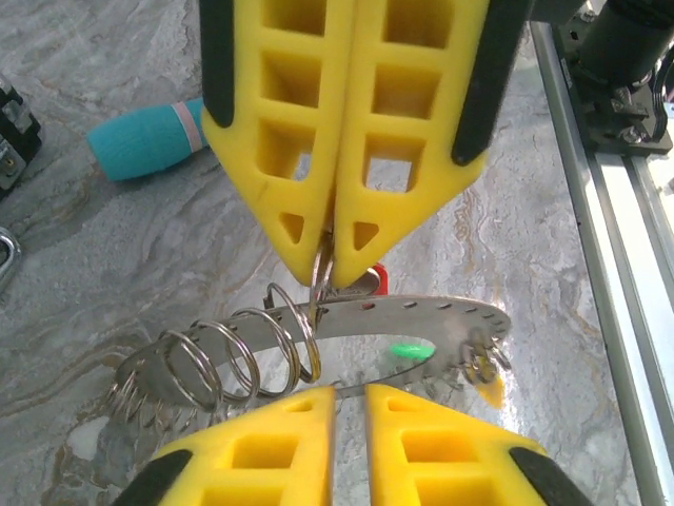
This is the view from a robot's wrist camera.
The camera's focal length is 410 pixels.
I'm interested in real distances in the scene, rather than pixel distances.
The distance separating point x=414, y=140 and point x=164, y=55 is roughly 40.7 cm.
Point x=164, y=55 lies at roughly 39.2 cm from the camera.
For point x=414, y=140 versus point x=337, y=402, closer to the camera is point x=414, y=140.
The distance between the lens and point x=193, y=209 is 29.9 cm.
The distance from point x=337, y=402 to point x=250, y=442 is 17.3 cm.
In this image, the depth of point x=537, y=427 is roughly 22.8 cm.
Of point x=364, y=450 and point x=250, y=442, the shallower in depth is point x=250, y=442.
